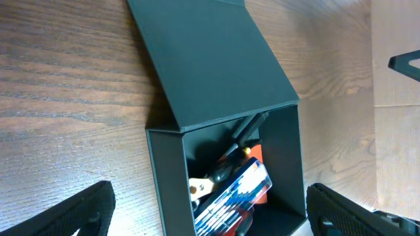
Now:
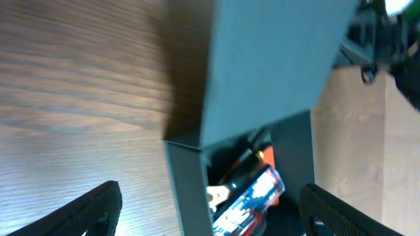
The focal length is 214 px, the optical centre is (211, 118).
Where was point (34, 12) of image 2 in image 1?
out of view
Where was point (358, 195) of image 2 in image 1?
[352, 169]
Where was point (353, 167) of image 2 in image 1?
[344, 142]
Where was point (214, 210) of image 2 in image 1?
[197, 204]
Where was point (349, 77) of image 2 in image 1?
[334, 50]
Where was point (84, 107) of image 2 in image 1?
[31, 108]
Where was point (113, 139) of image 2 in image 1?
[72, 140]
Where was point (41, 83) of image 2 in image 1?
out of view
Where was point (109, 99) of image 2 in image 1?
[62, 97]
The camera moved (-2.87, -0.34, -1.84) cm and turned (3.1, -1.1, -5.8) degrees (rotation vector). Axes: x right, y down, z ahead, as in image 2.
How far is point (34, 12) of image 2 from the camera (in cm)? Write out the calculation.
In image 1: out of view, so can't triangulate
Estimated depth ≈ 18.2 cm
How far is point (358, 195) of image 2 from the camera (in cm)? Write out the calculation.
In image 1: (352, 169)
Lens distortion: small
Corrected for the turn = (352, 169) rotated by (-3.1, 1.1, 5.8) degrees = (354, 197)
Parallax in x = 354 - 358 = -4 px, too small to triangulate
Estimated depth ≈ 66.0 cm
